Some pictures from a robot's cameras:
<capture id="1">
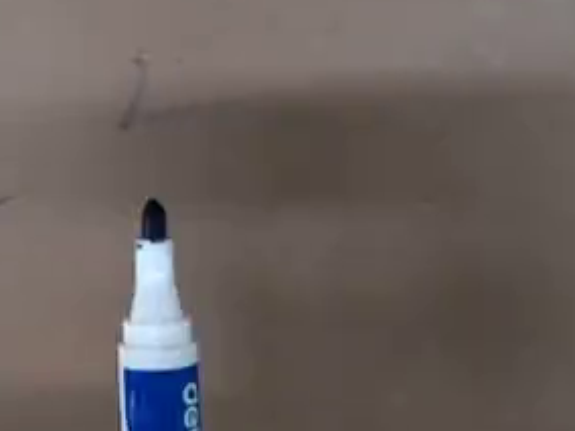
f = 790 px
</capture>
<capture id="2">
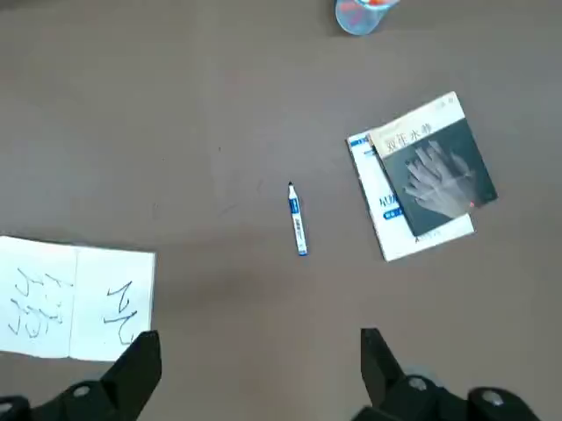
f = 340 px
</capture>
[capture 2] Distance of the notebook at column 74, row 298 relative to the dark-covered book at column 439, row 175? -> 69.6cm
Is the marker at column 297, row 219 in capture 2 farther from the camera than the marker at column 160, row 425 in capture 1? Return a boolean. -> True
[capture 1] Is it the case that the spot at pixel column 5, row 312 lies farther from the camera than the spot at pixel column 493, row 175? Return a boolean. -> True
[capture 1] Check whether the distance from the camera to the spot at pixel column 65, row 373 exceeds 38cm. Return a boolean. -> False
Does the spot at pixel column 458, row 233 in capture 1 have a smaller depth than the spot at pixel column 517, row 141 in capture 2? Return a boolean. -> True
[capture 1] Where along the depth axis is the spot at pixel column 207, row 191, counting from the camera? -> 21.1cm
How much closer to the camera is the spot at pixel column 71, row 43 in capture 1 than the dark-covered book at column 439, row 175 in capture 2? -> 38.8cm
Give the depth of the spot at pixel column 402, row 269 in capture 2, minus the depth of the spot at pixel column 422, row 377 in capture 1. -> 43.5cm
